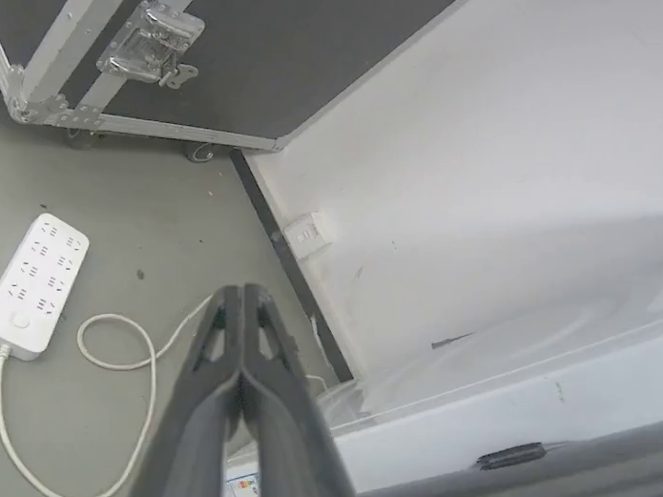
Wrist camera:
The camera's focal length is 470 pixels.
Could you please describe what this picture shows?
The picture shows a gripper above a grey floor, with a white power strip and its cable on the left, a dark case with metal edging at the top, and a white wall with an outlet on the right.
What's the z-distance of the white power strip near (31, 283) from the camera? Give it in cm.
About 62.8 cm
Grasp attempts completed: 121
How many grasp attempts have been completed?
A total of 121 grasp attempts have been completed.
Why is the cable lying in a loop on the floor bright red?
The cable is white, not red.
